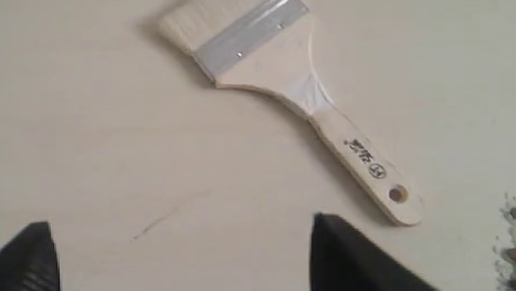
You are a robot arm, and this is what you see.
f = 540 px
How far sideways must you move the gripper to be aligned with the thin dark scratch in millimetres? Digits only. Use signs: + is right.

-12

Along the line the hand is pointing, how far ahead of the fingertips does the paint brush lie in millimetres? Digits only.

297

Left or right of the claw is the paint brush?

right

